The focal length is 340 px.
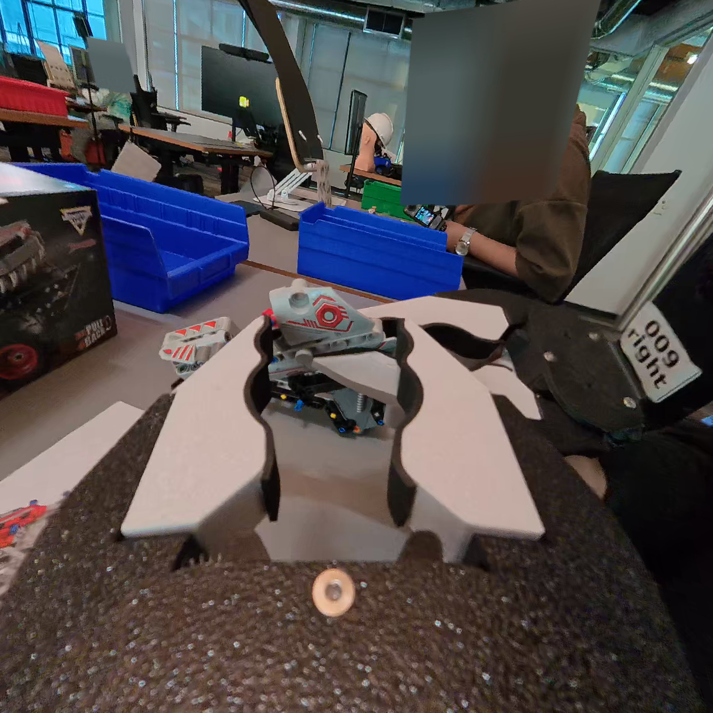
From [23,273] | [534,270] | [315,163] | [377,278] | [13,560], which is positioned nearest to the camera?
[13,560]

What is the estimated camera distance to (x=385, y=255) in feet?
1.912

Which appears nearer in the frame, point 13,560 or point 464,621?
point 464,621

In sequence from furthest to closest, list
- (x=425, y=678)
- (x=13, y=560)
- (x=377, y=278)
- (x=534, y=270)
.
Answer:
(x=534, y=270) → (x=377, y=278) → (x=13, y=560) → (x=425, y=678)

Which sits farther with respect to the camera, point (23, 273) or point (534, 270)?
point (534, 270)

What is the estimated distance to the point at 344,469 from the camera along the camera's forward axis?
27.1 cm

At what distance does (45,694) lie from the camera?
1.55 inches

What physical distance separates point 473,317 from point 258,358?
0.120 meters

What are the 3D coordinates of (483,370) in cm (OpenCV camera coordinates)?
(5.8, 0.6, 16.2)

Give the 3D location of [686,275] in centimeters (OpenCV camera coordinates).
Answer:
(13.6, -3.4, 15.2)

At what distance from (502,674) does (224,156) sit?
3.798 m

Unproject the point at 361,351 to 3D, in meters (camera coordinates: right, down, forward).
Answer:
(0.001, -0.002, 0.152)

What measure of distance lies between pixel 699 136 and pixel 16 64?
6890 millimetres

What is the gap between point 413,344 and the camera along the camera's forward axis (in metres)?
0.118

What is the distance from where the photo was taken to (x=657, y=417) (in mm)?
181

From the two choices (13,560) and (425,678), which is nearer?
(425,678)

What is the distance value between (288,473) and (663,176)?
3.680 ft

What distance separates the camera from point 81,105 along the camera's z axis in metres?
3.695

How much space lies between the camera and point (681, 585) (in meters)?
0.213

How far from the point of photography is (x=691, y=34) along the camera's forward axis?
122.94 inches

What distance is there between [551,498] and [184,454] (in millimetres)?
76

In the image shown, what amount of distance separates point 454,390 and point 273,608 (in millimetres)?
68

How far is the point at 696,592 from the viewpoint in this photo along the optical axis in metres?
0.202
